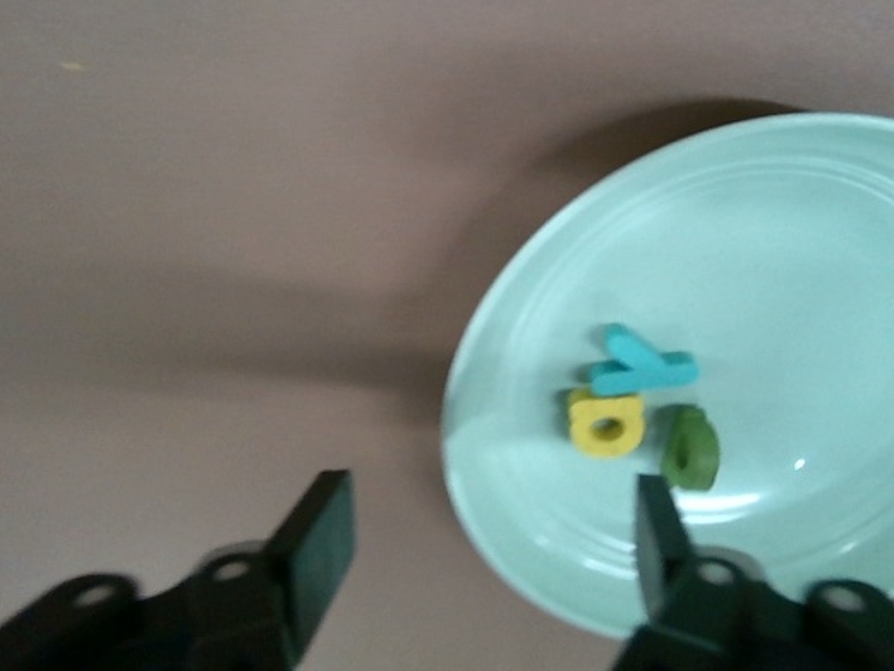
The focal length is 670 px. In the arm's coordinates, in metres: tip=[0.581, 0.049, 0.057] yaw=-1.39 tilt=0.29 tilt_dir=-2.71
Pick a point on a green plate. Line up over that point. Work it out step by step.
Green plate: at (867, 285)
Going straight down, the gripper lands at: (493, 397)
Gap right in the picture ≈ 0.121 m
Gap up in the picture ≈ 0.029 m
Picture right, in the arm's axes = (cos(yaw), sin(yaw)) = (cos(-1.39), sin(-1.39)) = (0.180, -0.984)
Picture up, in the arm's axes = (-sin(yaw), cos(yaw)) = (0.984, 0.180)
Move = gap right × picture right + gap up × picture up = 0.121 × (0.180, -0.984) + 0.029 × (0.984, 0.180) = (0.050, -0.114) m
Goal = tip + move = (0.581, 0.049) + (0.050, -0.114) = (0.631, -0.065) m
Length of the move = √(0.050² + (-0.114)²) = 0.124 m
Lined up before moving (within 0.02 m)? 0.124 ≥ 0.02, so no
